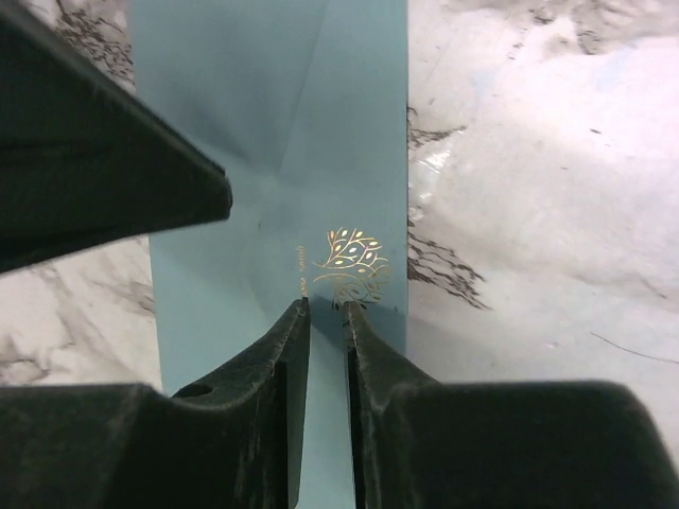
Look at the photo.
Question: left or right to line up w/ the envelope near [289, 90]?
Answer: left

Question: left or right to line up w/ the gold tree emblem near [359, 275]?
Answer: right

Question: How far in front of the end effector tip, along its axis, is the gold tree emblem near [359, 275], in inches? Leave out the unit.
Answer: 0.4

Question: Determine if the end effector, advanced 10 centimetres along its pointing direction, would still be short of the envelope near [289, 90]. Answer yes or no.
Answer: no

